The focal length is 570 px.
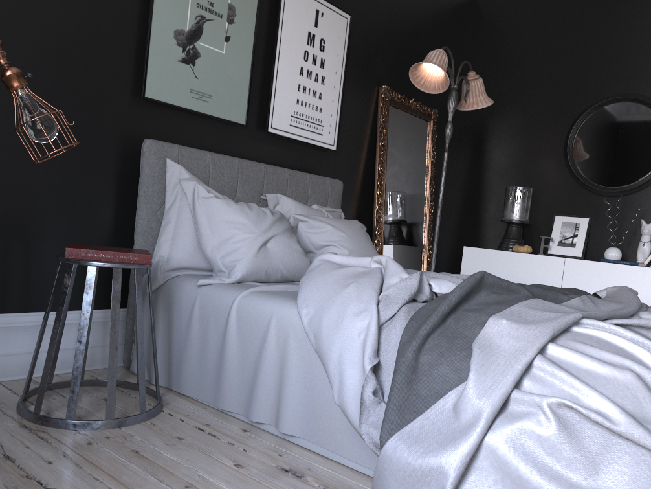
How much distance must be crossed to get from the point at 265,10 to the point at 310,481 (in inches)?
121

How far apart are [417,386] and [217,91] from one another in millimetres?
2466

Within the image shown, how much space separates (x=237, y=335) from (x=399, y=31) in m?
3.58

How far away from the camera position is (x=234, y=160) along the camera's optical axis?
3.63 m

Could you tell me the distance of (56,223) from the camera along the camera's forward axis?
295cm

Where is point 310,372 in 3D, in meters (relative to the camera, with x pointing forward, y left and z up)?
(2.34, 0.06, -0.52)

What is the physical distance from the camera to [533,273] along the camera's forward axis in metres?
4.97

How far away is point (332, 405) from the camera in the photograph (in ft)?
7.43

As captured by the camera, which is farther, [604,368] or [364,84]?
[364,84]

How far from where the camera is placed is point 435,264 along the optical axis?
20.1 ft

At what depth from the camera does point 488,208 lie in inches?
234

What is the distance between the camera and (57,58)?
2880 millimetres

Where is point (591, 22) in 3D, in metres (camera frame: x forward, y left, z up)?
(5.40, -2.49, 2.07)

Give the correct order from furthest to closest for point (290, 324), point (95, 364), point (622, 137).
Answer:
point (622, 137) → point (95, 364) → point (290, 324)

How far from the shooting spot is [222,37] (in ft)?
11.8

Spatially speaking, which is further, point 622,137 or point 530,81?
point 530,81

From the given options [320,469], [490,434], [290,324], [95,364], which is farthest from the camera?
[95,364]

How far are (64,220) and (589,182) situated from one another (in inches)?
176

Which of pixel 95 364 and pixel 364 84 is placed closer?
pixel 95 364

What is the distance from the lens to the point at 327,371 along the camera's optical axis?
211 cm

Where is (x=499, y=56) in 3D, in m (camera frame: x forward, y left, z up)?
(5.96, -1.80, 1.94)

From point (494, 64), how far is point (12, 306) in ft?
16.6

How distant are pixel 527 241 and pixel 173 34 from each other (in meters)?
3.90
